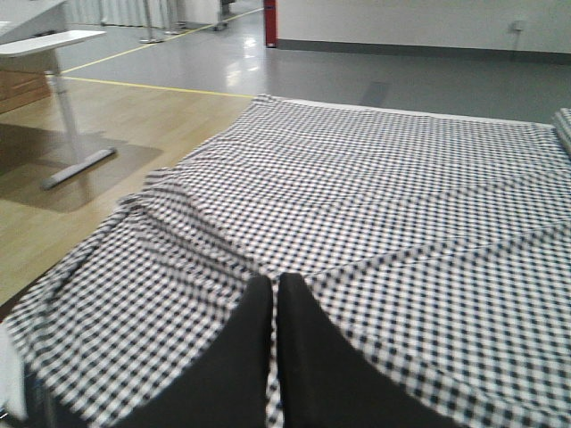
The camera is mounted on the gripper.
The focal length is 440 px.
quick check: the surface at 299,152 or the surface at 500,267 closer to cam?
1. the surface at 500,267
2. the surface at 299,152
1
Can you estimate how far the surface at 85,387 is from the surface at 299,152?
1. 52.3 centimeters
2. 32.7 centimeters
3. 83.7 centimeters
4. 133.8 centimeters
3
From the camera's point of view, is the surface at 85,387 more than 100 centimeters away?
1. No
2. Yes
1
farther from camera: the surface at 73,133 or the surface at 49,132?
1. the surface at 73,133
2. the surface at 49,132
2
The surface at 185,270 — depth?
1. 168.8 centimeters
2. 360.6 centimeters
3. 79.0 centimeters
3
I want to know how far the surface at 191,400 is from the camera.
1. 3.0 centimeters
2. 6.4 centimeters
2
